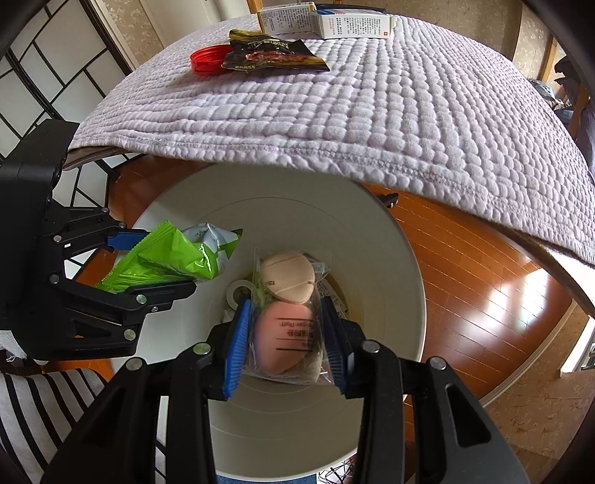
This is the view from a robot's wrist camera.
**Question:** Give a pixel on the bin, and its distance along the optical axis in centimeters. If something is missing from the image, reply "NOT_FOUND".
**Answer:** (391, 261), 15.3 cm

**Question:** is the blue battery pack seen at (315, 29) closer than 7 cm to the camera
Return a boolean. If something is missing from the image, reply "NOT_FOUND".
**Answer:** NOT_FOUND

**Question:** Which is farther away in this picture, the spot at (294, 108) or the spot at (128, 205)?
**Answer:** the spot at (128, 205)

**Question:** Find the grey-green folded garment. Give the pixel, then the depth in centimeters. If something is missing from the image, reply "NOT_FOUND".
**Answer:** NOT_FOUND

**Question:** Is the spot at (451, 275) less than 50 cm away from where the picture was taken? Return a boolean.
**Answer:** false

